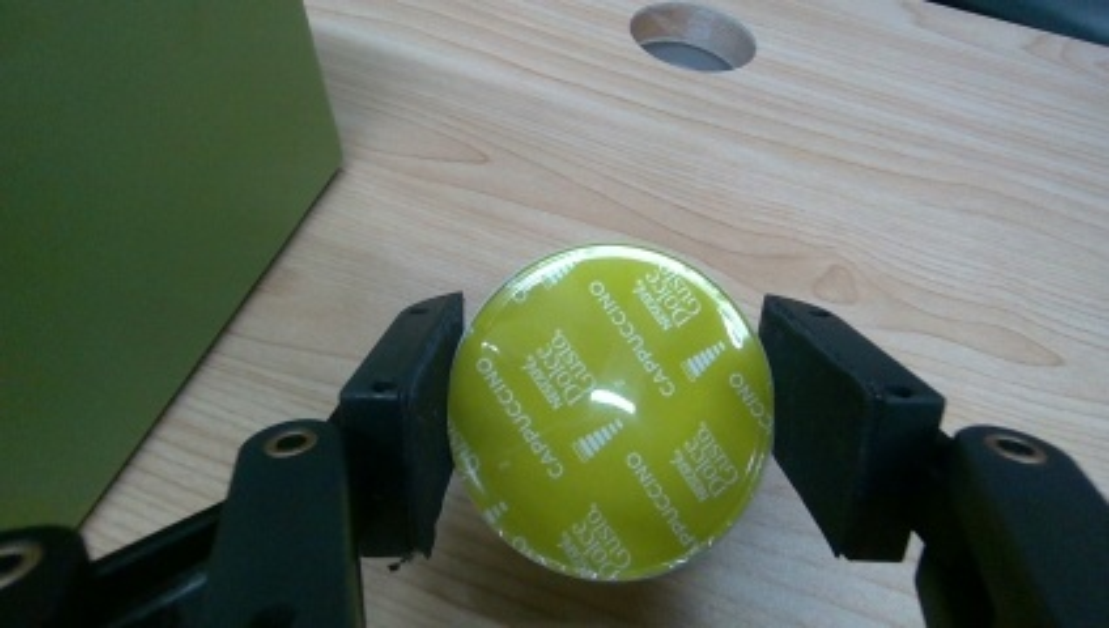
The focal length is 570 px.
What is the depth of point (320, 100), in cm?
14.2
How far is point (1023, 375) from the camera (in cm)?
14.3
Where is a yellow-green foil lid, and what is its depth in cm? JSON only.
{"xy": [613, 393], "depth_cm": 7.6}
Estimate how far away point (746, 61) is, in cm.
22.9
